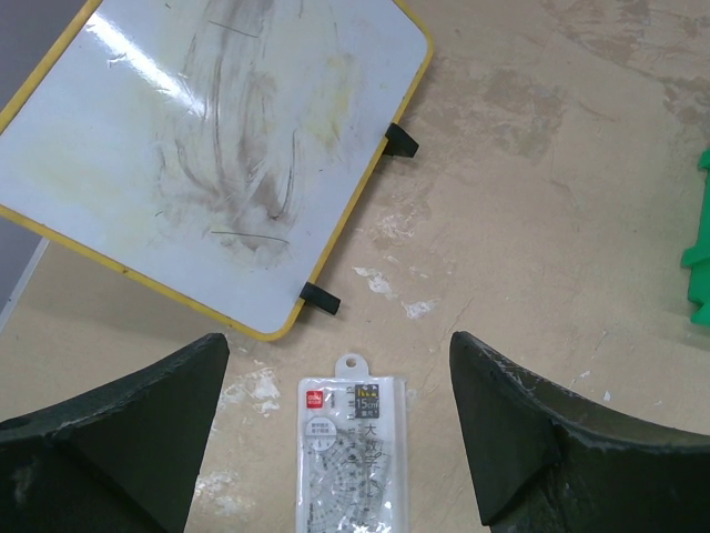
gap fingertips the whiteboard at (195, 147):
8 in
